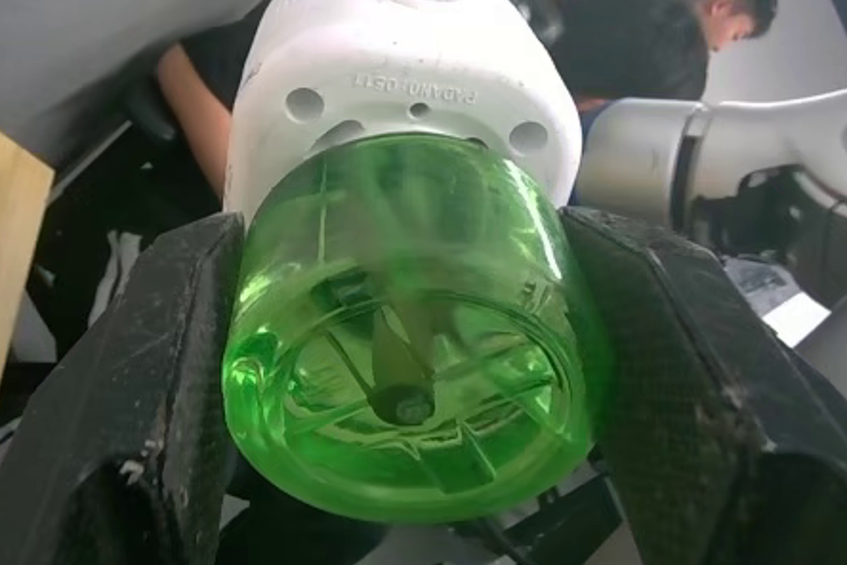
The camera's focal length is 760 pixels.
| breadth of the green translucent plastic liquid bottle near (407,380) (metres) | 0.040 |
